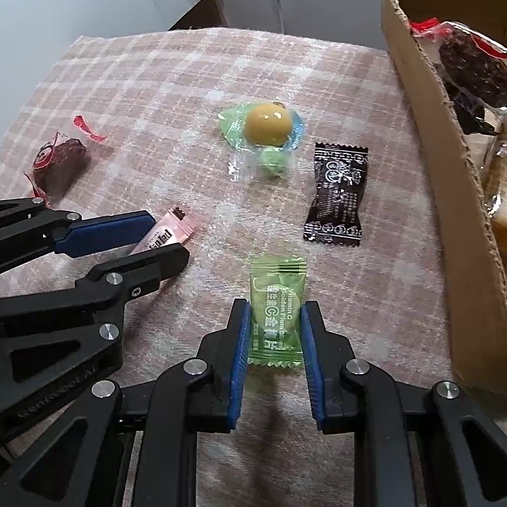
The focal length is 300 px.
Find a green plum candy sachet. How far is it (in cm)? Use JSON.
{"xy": [276, 278], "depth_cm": 12.8}
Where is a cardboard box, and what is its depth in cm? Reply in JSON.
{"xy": [485, 342], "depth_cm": 7.9}
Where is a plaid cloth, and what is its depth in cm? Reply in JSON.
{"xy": [273, 489], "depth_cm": 10.6}
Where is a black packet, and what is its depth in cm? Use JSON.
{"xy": [338, 166], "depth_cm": 14.7}
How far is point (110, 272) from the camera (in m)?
0.11
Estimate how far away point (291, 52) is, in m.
0.20
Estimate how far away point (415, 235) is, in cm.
13.9
